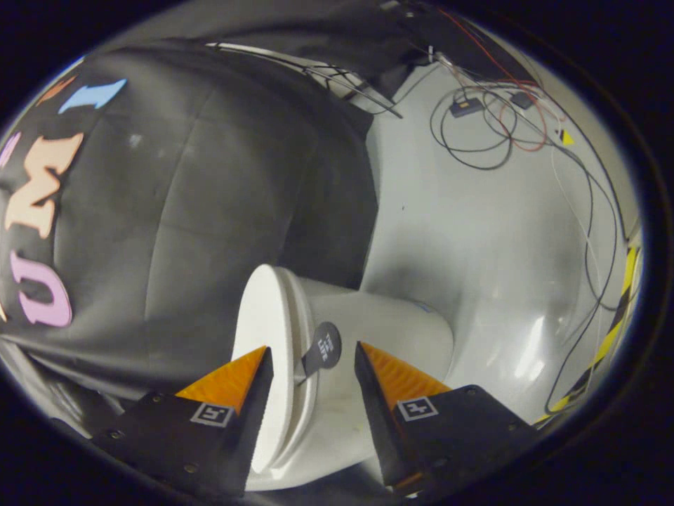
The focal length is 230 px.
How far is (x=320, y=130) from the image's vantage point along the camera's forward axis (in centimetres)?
68.9

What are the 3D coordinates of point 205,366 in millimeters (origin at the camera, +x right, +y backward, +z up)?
(-438, -598, -444)

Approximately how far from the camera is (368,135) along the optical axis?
2.957 feet

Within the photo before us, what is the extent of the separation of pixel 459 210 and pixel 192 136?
0.740 m

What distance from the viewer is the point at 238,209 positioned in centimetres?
58.2

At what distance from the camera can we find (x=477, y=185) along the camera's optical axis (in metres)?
0.463

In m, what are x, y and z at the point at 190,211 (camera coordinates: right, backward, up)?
(-0.385, -0.516, 0.134)

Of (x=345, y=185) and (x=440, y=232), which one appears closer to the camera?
(x=440, y=232)

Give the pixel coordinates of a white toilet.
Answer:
(381, 330)

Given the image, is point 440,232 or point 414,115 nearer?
point 440,232

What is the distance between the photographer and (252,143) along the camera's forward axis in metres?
0.559

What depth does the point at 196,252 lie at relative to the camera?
0.544 metres

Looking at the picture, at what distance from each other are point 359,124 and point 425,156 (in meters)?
0.387

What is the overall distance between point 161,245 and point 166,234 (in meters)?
0.039

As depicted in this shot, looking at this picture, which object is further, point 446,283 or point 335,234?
point 335,234

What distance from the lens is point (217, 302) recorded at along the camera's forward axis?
597 mm

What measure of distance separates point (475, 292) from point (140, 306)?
2.886 ft

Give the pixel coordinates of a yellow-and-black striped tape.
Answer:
[619,308]

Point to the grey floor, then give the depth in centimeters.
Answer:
(475, 232), 46.0 centimeters

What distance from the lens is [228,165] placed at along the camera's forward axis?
1.774ft
